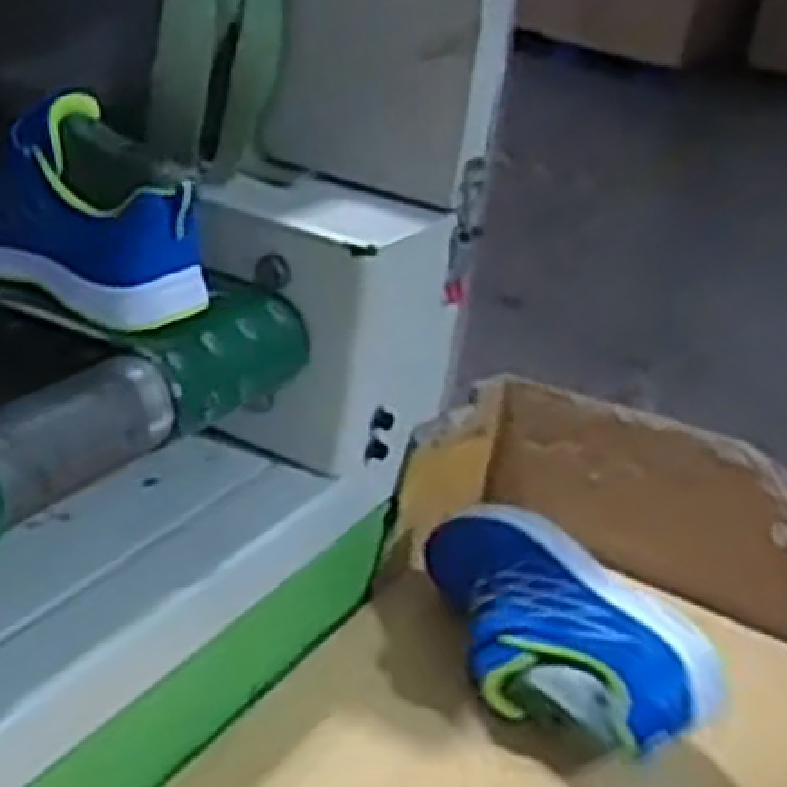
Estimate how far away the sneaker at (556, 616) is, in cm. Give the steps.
Edges: (433, 529), (707, 724)
Real size across the view ≈ 22.9 cm
Apparent size = √((707 - 433)² + (724 - 529)²) = 336 px
Focal length ≈ 1300 px
Depth = focal length · real size / apparent size = 1300 · 22.9 / 336 = 88.6 cm
